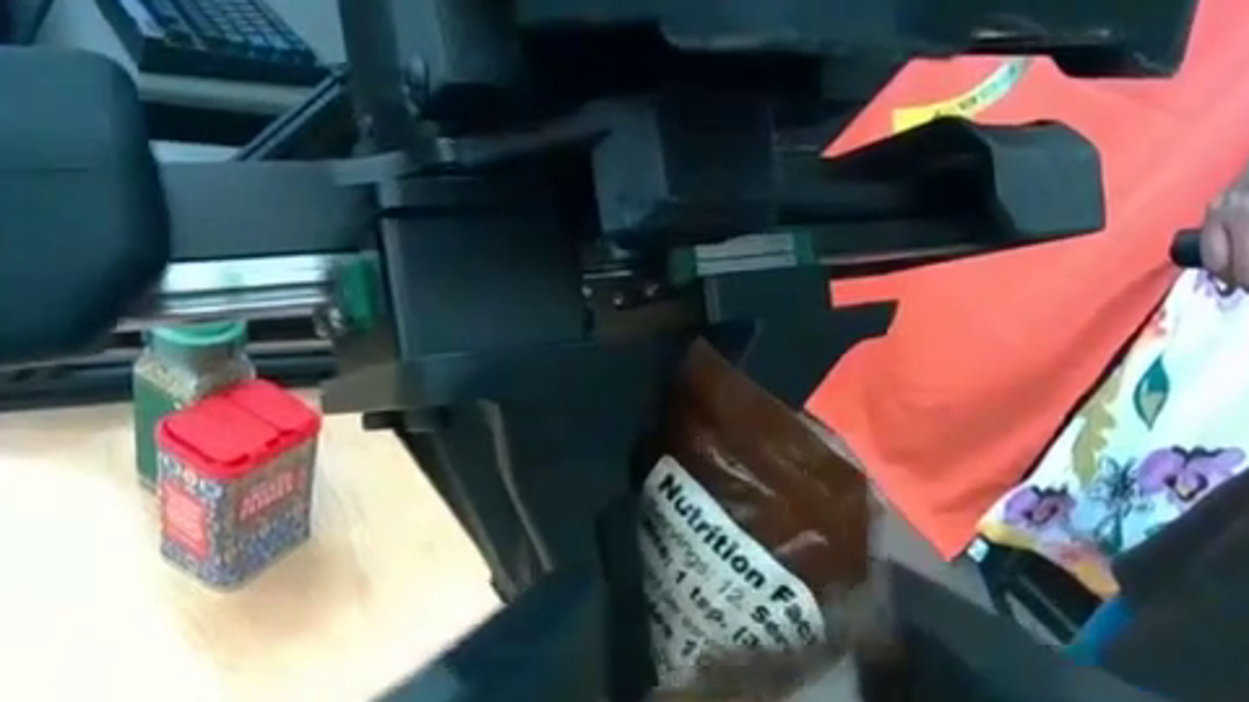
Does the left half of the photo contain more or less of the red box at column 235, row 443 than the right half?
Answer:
more
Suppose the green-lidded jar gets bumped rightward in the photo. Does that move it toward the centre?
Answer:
yes
